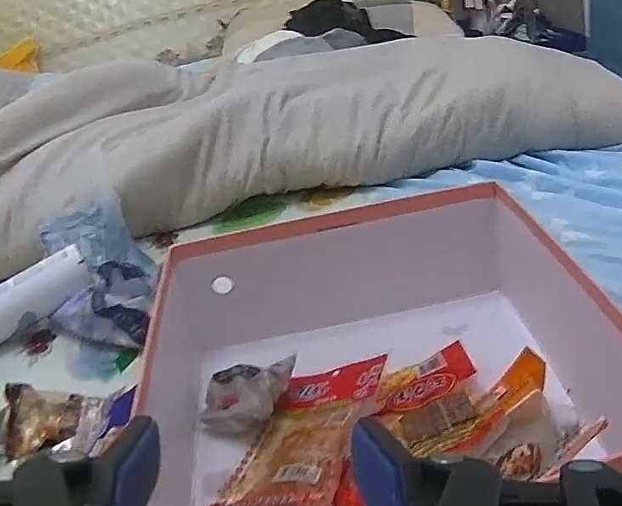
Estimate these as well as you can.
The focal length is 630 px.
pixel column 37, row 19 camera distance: 1806 mm
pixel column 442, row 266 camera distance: 593 mm
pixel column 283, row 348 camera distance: 591 mm
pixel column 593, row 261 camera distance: 620 mm
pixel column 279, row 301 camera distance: 593 mm
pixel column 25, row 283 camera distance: 653 mm
